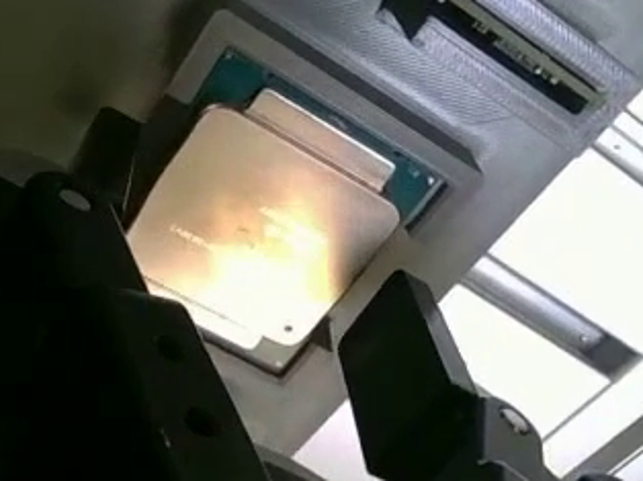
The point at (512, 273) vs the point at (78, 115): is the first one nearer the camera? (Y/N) N
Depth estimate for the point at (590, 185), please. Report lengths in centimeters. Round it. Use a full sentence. The camera depth at the point at (590, 185) is 18 cm.
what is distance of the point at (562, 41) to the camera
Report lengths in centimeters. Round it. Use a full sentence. The camera sees the point at (562, 41) at a depth of 12 cm.
